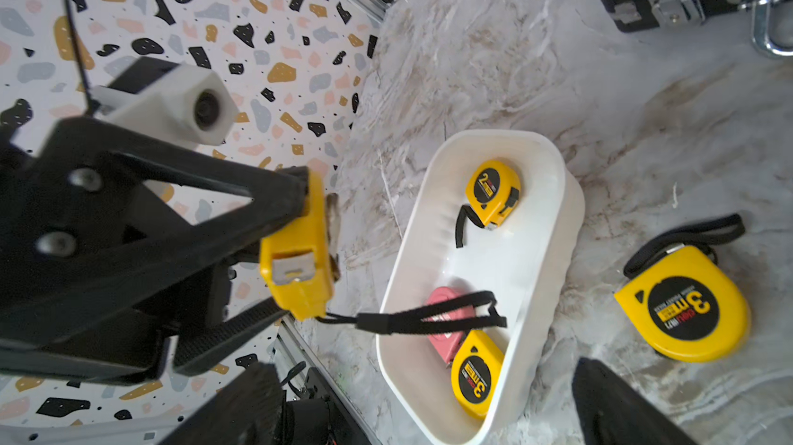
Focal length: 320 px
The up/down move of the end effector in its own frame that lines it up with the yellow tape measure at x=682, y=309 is 0.054 meters down.
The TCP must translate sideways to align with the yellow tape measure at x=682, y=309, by 0.151 meters to the right.
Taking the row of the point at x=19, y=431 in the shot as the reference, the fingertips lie above it.
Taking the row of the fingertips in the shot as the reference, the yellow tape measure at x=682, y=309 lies above it.
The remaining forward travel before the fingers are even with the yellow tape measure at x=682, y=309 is 0.080 meters.
